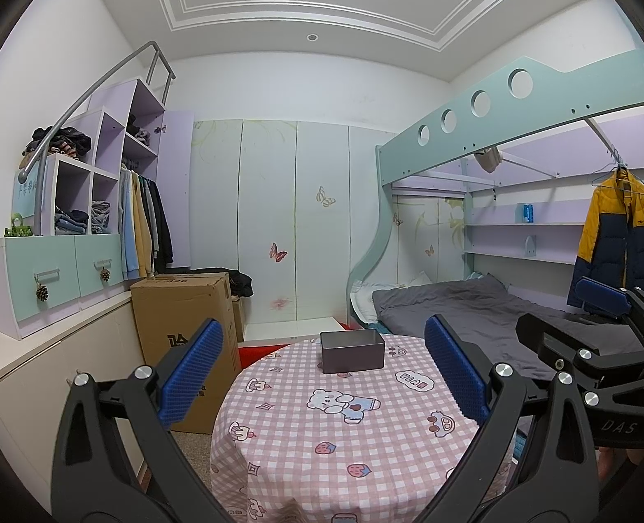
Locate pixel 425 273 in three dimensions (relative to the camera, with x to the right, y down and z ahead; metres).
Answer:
(0.847, 0.109, 1.971)

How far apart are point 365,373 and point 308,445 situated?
24.4 cm

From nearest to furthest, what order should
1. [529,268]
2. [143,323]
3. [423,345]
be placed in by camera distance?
1. [423,345]
2. [143,323]
3. [529,268]

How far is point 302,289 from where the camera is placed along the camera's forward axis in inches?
70.28

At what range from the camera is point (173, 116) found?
1.36m

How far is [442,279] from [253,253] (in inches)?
61.01

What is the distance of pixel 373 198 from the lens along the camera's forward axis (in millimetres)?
1828

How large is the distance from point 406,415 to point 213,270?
1.43 m

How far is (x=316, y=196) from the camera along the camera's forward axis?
173.7 centimetres

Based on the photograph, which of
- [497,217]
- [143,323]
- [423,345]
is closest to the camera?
[423,345]

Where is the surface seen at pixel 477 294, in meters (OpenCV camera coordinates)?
(1.085, 0.247, 1.545)

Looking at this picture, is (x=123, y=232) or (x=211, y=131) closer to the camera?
(x=123, y=232)

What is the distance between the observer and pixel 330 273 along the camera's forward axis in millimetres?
1814

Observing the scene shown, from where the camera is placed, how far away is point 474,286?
162.6cm

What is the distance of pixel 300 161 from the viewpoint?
1.69 meters

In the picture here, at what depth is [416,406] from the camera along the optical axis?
1.261ft

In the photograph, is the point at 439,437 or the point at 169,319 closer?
the point at 439,437

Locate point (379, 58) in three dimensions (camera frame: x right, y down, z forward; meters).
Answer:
(0.507, -1.791, 1.684)

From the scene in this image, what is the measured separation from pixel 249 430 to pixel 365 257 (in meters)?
1.59

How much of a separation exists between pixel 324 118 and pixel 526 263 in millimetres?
1874

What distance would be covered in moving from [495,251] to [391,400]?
71.78 inches

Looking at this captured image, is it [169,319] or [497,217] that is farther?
[497,217]

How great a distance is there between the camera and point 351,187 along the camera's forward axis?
178.4 cm
